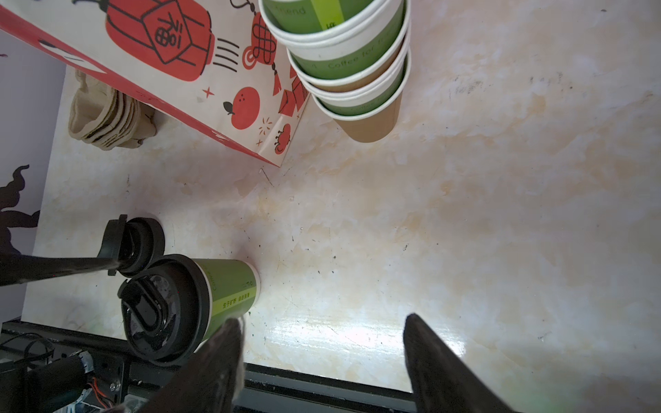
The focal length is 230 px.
State the distance between the gripper fingertips and the lidded cup seen at (200, 307).
[a] 157 mm
[b] 112 mm
[c] 310 mm
[d] 221 mm
a
By how much, and which way, is the black lid seen at (139, 246) off to the side of the gripper?
[a] right 271 mm
[b] left 271 mm
b
Along the gripper's pointing direction, would the black lid seen at (139, 246) lie beyond a 400 mm advance?
[a] Yes
[b] No
b
